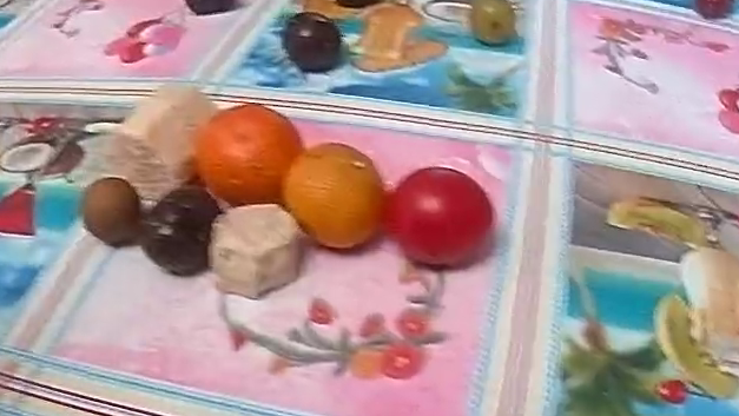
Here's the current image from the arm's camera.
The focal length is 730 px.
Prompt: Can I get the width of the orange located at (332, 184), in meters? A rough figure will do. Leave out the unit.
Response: 0.03

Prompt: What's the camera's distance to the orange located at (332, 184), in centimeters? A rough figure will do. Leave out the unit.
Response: 21

